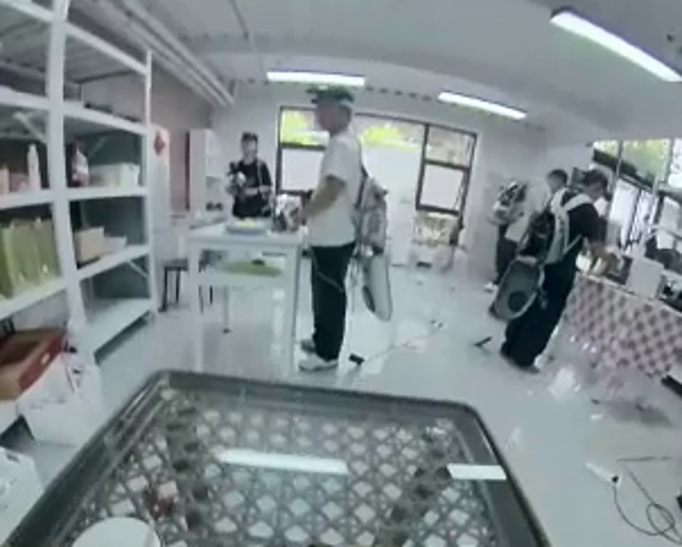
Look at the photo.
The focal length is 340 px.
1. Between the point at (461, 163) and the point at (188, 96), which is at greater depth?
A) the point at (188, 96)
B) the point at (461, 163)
B) the point at (461, 163)
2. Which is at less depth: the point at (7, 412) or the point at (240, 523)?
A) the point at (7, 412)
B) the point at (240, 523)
B) the point at (240, 523)
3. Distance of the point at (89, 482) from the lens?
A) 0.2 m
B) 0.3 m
B) 0.3 m
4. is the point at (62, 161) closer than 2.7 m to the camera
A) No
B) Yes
B) Yes
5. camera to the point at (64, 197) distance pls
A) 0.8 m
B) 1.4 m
B) 1.4 m
